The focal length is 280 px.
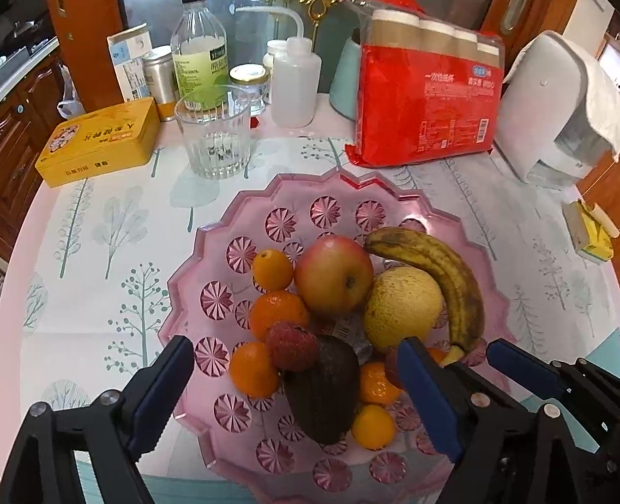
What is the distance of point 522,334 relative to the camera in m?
0.273

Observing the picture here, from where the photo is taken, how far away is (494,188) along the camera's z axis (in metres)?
0.389

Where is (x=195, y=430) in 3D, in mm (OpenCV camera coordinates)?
(-68, 108, 137)

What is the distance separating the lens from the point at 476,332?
19.3 centimetres

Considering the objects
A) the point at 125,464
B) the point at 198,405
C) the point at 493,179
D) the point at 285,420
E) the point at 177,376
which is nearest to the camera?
the point at 125,464

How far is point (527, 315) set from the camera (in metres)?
0.286

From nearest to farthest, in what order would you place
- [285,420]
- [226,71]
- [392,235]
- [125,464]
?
[125,464] → [285,420] → [392,235] → [226,71]

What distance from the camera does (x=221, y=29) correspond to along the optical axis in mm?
268

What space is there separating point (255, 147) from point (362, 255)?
8.70 inches

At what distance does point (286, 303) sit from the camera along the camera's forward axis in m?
0.202

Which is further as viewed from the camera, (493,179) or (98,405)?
(493,179)

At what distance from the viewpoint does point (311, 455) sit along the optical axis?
16.5 cm

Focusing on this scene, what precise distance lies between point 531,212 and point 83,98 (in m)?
0.842

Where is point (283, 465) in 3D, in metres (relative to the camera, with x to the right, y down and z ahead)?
(-0.016, 0.142, 0.150)

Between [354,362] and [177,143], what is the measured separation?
1.129ft

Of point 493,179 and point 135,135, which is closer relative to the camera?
point 135,135

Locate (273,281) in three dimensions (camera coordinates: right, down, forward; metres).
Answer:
(-0.028, 0.022, 0.213)

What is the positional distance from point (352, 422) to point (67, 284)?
313 millimetres

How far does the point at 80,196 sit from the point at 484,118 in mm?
593

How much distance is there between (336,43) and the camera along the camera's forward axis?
14.58 inches

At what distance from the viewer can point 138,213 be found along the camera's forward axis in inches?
10.98

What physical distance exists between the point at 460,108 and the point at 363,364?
1.122ft

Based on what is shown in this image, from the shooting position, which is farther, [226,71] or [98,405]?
[226,71]
